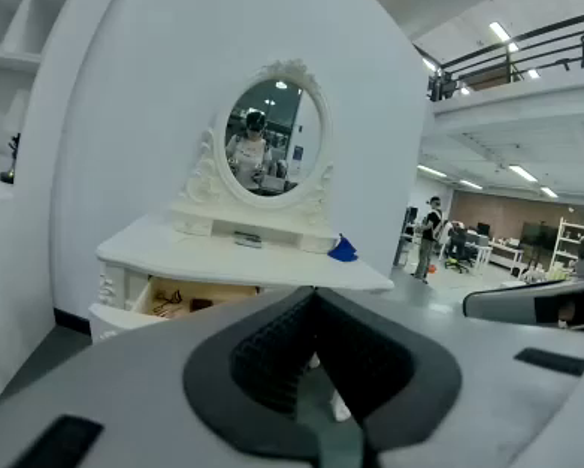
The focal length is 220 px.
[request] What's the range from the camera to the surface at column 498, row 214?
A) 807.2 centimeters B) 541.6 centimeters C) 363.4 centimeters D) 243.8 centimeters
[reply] B) 541.6 centimeters
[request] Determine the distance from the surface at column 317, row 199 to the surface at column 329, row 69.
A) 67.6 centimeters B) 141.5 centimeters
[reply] A) 67.6 centimeters
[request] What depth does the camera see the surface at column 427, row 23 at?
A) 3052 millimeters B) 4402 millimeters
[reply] A) 3052 millimeters
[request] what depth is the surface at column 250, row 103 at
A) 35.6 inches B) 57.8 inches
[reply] A) 35.6 inches
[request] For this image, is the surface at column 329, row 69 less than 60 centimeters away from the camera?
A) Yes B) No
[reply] B) No
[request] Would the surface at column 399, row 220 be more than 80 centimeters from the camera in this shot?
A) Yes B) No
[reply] A) Yes
